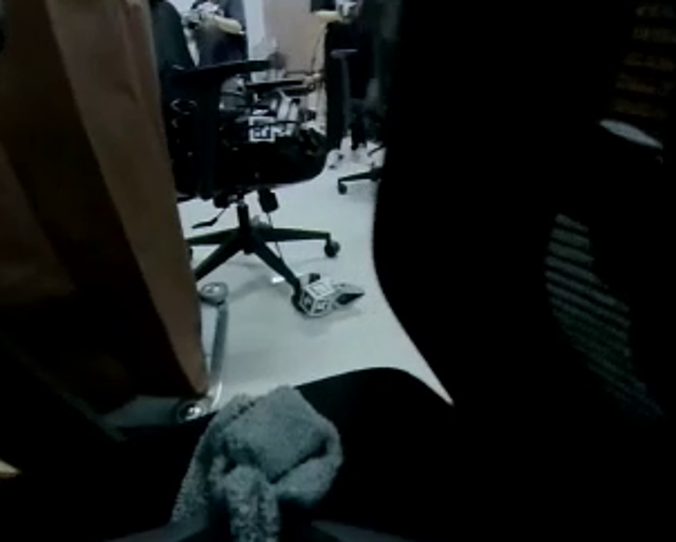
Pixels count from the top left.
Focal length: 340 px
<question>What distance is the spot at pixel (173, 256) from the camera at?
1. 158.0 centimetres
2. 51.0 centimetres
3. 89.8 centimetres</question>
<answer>2</answer>
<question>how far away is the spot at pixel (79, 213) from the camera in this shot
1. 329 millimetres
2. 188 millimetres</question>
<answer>1</answer>
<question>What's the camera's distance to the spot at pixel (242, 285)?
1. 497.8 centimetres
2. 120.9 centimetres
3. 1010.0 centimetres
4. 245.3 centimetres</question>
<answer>2</answer>
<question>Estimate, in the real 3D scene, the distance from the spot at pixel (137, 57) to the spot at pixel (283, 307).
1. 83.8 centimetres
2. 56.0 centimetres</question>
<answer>1</answer>
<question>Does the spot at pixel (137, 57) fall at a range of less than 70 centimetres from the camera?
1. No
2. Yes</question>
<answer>2</answer>
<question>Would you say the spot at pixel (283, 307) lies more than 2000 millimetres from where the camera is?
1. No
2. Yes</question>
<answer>1</answer>
